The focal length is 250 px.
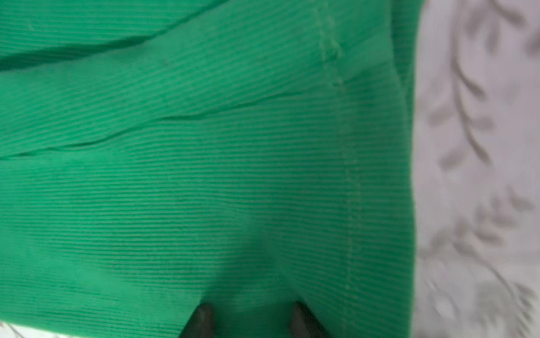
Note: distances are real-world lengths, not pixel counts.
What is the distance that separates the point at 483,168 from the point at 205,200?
0.087 meters

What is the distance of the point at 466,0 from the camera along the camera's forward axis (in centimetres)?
7.2

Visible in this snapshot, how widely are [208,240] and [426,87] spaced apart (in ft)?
0.275

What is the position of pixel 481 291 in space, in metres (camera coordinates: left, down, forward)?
(-0.068, 0.037, 0.086)

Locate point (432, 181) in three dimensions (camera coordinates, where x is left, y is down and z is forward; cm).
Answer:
(-5.0, 0.4, 8.2)

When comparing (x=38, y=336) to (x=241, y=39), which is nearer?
(x=241, y=39)

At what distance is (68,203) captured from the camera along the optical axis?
9.1cm

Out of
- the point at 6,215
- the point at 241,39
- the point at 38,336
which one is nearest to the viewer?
the point at 241,39

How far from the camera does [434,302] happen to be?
0.292 ft

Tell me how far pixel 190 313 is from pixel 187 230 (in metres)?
0.034

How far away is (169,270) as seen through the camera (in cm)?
9.5

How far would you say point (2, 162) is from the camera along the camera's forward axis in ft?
0.294

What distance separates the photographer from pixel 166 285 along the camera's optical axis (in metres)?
0.096

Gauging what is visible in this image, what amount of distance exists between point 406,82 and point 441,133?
1.8 centimetres

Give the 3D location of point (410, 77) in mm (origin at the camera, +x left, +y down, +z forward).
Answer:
(-40, -25, 77)

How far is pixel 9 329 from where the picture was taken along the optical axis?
0.424ft

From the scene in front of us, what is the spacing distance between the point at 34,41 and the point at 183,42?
5.5 centimetres

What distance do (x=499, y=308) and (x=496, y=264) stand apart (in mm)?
15

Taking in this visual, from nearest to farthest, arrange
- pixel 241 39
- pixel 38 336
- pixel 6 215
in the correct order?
pixel 241 39 < pixel 6 215 < pixel 38 336

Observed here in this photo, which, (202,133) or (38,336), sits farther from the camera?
(38,336)

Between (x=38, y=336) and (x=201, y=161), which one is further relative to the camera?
(x=38, y=336)

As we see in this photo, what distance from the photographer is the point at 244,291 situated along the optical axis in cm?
9.3

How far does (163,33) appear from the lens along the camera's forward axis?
0.242 ft
